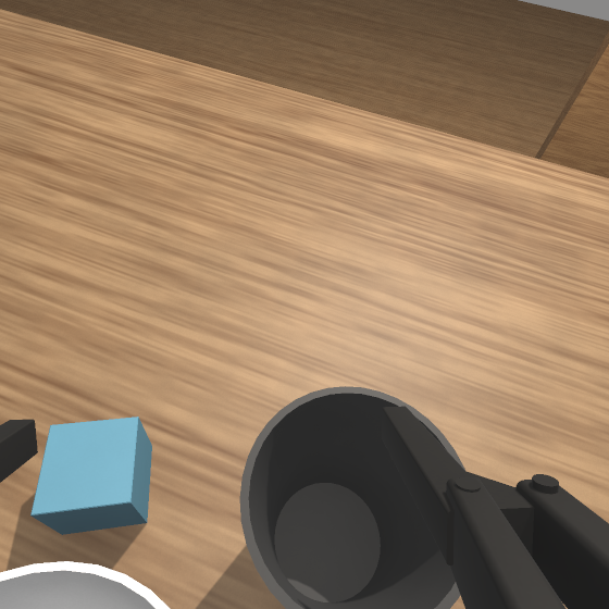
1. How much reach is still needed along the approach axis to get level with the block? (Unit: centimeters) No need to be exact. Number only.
6
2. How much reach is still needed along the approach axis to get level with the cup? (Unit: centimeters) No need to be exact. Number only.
8
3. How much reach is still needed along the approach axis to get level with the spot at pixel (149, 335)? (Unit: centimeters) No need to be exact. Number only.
15
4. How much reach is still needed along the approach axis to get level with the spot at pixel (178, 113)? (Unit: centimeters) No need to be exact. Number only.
36
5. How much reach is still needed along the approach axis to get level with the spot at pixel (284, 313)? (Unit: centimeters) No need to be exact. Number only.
17
